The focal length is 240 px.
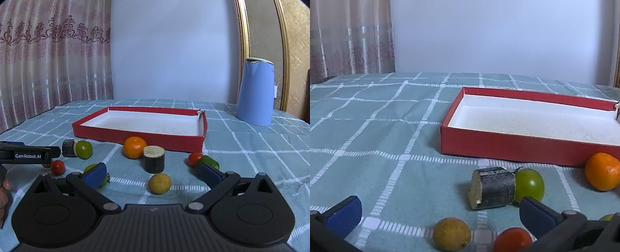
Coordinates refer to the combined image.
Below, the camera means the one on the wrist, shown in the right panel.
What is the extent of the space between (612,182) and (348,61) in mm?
1207

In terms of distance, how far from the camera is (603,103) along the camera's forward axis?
40.7cm

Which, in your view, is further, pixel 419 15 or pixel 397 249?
pixel 419 15

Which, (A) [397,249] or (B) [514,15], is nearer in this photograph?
(A) [397,249]

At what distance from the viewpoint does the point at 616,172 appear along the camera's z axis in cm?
21.0

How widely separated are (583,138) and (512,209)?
198 millimetres

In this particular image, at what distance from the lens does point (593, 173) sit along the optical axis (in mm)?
221

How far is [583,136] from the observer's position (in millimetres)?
337

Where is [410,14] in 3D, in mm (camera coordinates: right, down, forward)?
(-289, -626, 1218)

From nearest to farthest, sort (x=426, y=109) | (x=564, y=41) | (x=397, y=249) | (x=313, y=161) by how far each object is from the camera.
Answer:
1. (x=397, y=249)
2. (x=313, y=161)
3. (x=426, y=109)
4. (x=564, y=41)

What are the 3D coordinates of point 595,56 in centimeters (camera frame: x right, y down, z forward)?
(64.3, -34.4, 102.2)

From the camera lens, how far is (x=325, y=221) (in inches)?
3.41

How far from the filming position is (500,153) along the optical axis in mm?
265

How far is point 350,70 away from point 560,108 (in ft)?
3.517

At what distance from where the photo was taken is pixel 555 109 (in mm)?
415

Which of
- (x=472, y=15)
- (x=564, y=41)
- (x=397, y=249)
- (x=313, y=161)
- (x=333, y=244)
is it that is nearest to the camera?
(x=333, y=244)

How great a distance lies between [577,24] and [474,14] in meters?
0.515

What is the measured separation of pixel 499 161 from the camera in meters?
0.269

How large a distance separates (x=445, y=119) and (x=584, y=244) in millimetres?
231

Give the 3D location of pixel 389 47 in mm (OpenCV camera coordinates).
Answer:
(-437, -471, 1320)

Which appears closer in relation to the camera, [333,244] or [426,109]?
[333,244]

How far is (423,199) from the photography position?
0.207 metres

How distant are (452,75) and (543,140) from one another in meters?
0.465
